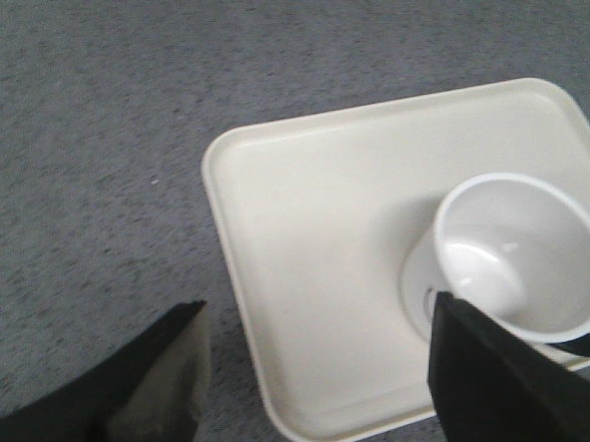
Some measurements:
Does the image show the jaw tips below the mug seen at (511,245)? yes
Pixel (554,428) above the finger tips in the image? no
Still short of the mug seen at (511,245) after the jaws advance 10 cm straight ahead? yes
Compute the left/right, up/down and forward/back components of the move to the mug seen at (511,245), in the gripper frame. right 126 mm; down 56 mm; forward 196 mm
